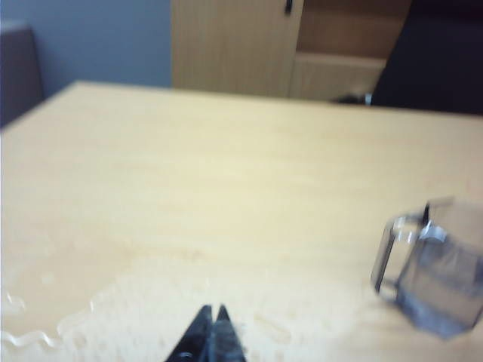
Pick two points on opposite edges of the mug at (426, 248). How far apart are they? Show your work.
True span ≈ 11.2 cm
Edge pixels: (426, 203), (426, 330)
Span in pixels = 330 - 203 = 127 px
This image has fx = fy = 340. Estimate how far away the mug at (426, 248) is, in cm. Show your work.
Depth = focal length * true span / span in pixels = 340 * 11.2 / 127 = 30.0 cm
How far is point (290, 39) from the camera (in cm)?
144.7
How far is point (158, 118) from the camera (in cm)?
71.0
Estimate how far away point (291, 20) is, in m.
1.408
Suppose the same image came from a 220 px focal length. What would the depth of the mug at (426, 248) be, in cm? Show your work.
Depth = focal length * true span / span in pixels = 220 * 11.2 / 127 = 19.4 cm
